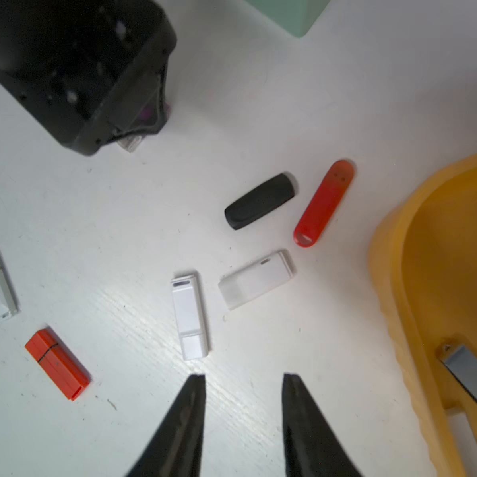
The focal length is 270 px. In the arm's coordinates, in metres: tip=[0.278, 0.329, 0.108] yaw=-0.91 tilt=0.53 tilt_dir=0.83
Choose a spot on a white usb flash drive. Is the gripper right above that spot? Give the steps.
White usb flash drive: pixel (187, 305)
Going straight down, the gripper lands at: (250, 321)
Gap right in the picture: about -0.046 m
Gap up in the picture: about 0.011 m
Picture right, in the arm's axes = (cos(yaw), sin(yaw)) = (cos(-0.91), sin(-0.91)) = (0.614, -0.790)
Picture up, in the arm's axes = (-sin(yaw), cos(yaw)) = (0.790, 0.614)
Move = gap right * picture right + gap up * picture up = -0.046 * (0.614, -0.790) + 0.011 * (0.790, 0.614) = (-0.020, 0.043) m
New position = tip + move = (0.278, 0.329) + (-0.020, 0.043) = (0.258, 0.372) m
Length of the move = sqrt((-0.020)^2 + 0.043^2) = 0.047 m
Lined up (within 0.02 m)? 0.047 >= 0.02, so no
